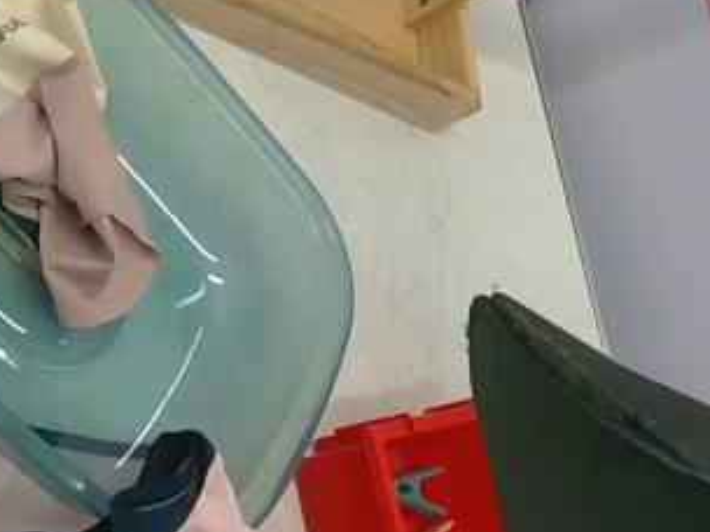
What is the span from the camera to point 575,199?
1.01m

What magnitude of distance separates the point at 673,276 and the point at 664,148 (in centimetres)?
12.9

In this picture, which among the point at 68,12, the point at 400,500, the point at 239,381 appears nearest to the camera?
the point at 68,12

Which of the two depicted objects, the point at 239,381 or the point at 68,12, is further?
the point at 239,381

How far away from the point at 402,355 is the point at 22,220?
1.037 feet

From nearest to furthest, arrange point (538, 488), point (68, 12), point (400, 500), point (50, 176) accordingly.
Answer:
point (538, 488) → point (50, 176) → point (68, 12) → point (400, 500)

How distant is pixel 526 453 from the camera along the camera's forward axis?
0.406 ft

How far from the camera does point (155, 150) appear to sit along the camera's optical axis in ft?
1.81

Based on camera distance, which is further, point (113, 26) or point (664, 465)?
point (113, 26)

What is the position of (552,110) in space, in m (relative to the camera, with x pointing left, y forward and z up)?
(-0.215, 1.029, 0.172)

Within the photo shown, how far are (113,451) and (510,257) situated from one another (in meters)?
0.45

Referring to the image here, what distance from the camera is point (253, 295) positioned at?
1.863ft

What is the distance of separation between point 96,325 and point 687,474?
0.41 meters

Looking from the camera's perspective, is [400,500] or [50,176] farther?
[400,500]

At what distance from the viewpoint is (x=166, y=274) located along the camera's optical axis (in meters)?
0.54

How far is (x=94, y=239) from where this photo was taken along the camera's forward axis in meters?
0.46

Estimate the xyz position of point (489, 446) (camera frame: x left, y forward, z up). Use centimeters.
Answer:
(-2.0, 14.4, -2.7)

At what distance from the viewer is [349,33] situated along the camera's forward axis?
26.12 inches

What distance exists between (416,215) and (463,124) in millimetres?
139

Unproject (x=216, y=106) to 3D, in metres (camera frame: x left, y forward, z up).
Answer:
(0.080, 0.518, 0.092)

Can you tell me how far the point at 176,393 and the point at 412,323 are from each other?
0.23m

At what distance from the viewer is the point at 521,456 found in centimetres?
12.5

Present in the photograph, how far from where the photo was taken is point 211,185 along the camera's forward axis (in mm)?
558
